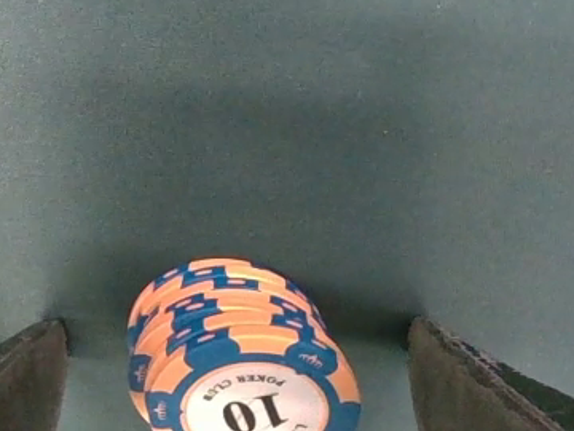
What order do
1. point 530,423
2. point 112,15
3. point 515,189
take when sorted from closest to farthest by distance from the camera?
point 530,423 < point 112,15 < point 515,189

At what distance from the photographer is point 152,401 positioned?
124 mm

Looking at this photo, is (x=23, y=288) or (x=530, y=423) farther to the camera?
(x=23, y=288)

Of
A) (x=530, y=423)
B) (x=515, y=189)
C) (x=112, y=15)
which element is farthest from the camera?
(x=515, y=189)

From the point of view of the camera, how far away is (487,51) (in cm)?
11.8

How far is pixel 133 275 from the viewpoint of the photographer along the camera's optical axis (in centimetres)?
13.9

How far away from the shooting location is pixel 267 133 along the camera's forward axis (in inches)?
4.87

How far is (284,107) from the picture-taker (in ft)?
0.398

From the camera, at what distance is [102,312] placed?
143 millimetres

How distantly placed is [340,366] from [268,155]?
0.040 m

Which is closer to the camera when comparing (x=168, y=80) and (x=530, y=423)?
(x=530, y=423)

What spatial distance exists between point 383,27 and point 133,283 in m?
0.069

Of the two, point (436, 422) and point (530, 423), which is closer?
point (530, 423)

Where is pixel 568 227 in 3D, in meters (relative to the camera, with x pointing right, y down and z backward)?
(0.054, 0.002, -0.138)

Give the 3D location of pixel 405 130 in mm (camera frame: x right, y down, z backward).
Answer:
(21, -15, -125)

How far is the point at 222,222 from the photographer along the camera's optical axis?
133 millimetres

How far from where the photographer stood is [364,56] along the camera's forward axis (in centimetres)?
11.7

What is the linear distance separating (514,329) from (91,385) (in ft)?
0.311

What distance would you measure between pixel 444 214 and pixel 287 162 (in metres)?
0.032

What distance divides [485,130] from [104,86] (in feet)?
0.219

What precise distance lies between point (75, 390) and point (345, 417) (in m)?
0.065

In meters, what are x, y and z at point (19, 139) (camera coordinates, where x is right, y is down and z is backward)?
(-0.048, -0.013, -0.121)

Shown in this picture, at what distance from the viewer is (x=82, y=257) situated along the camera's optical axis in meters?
0.136
